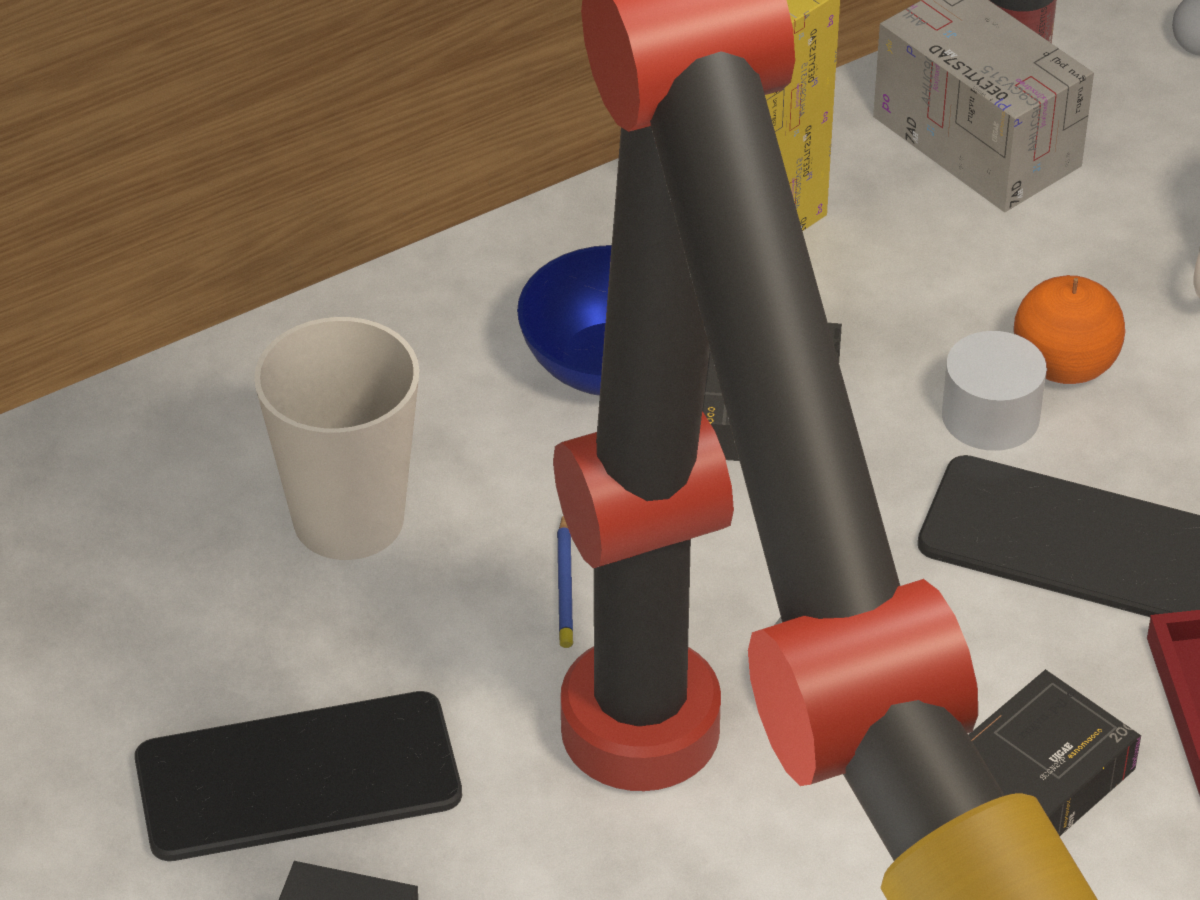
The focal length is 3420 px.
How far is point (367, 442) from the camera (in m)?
1.783
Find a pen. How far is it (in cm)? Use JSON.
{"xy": [565, 585], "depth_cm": 183.7}
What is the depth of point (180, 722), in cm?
178.1
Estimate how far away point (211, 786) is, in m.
1.741
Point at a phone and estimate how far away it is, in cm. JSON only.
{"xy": [296, 775], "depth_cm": 174.6}
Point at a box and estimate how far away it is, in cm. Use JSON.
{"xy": [1056, 749], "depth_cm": 173.0}
